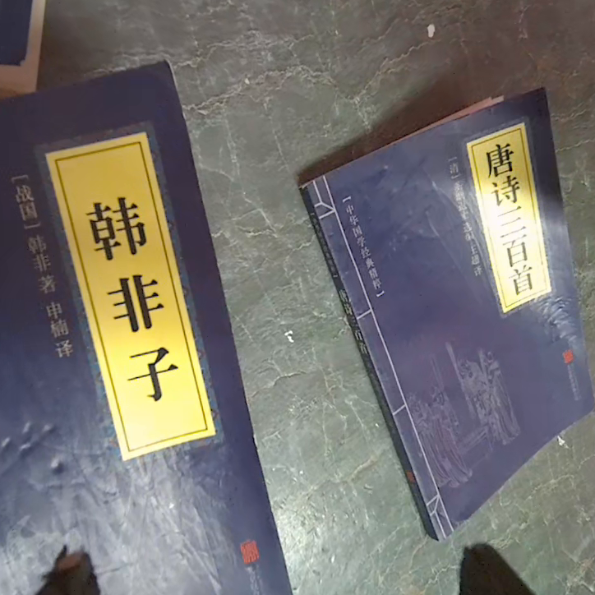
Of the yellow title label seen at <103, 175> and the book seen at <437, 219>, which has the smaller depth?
The yellow title label.

